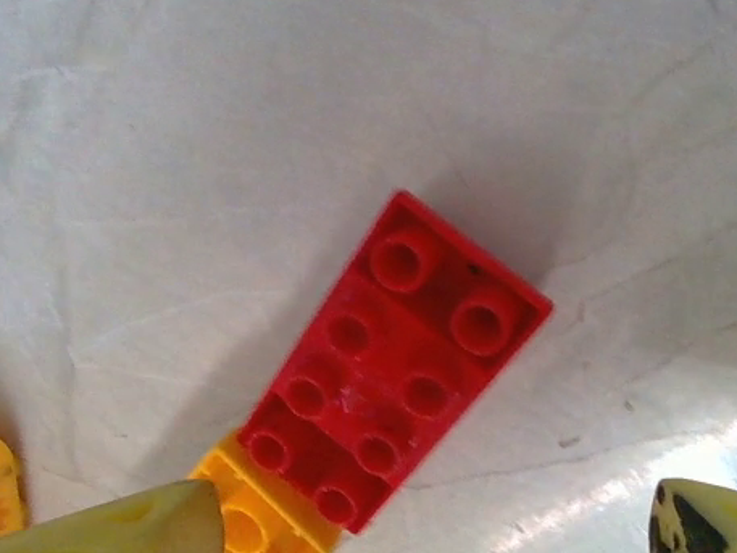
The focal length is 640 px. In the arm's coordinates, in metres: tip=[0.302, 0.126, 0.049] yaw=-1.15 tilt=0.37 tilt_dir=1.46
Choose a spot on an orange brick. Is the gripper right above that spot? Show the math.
Orange brick: at (257, 547)
Going straight down, the gripper lands at: (493, 398)
Offset right in the image ≈ -0.044 m
Offset up in the image ≈ -0.031 m
Image right, in the arm's axes = (cos(yaw), sin(yaw)) = (cos(-1.15), sin(-1.15)) = (0.408, -0.913)
Image up, in the arm's axes = (-sin(yaw), cos(yaw)) = (0.913, 0.408)
Move = offset right × image right + offset up × image up = -0.044 × (0.408, -0.913) + (-0.031) × (0.913, 0.408) = (-0.046, 0.028) m
Goal = tip + move = (0.302, 0.126) + (-0.046, 0.028) = (0.256, 0.154) m
Distance to move = √((-0.046)² + 0.028²) = 0.054 m
Lined up (within 0.02 m)? 0.054 ≥ 0.02, so no
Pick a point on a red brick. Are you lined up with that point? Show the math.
Red brick: at (392, 361)
Going straight down, the gripper lands at: (493, 398)
Offset right in the image ≈ -0.011 m
Offset up in the image ≈ 0.016 m
Image right, in the arm's axes = (cos(yaw), sin(yaw)) = (cos(-1.15), sin(-1.15)) = (0.408, -0.913)
Image up, in the arm's axes = (-sin(yaw), cos(yaw)) = (0.913, 0.408)
Move = offset right × image right + offset up × image up = -0.011 × (0.408, -0.913) + 0.016 × (0.913, 0.408) = (0.010, 0.017) m
Goal = tip + move = (0.302, 0.126) + (0.010, 0.017) = (0.312, 0.143) m
Distance to move = √(0.010² + 0.017²) = 0.01972 m
Lined up (within 0.02 m)? 0.01972 < 0.02, so yes
